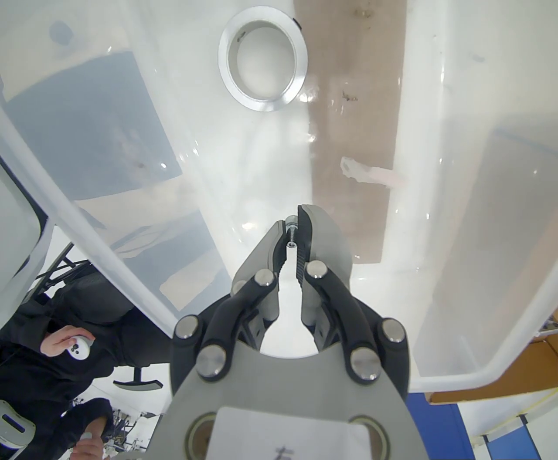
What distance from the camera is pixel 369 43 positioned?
116mm

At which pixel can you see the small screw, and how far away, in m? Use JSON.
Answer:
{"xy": [291, 230], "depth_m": 0.124}

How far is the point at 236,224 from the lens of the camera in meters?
0.196

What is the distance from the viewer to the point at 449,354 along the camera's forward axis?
0.156 metres

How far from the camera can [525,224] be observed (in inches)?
4.70

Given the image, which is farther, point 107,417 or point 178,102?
point 107,417

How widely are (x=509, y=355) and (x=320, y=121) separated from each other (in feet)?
0.601

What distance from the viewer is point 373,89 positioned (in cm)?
12.9

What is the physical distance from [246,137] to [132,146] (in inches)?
2.87

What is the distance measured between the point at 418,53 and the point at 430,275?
19.7 cm

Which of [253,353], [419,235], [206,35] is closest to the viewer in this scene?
[253,353]

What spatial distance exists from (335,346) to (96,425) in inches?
46.47

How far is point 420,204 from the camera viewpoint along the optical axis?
17.4 cm

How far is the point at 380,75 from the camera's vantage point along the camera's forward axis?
12.5 centimetres

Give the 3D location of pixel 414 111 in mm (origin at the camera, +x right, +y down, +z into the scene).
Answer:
(81, -71, 135)

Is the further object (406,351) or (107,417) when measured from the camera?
(107,417)

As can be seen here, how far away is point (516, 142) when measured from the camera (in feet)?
0.417

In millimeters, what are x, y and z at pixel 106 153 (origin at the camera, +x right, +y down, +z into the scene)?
(-93, -33, 97)
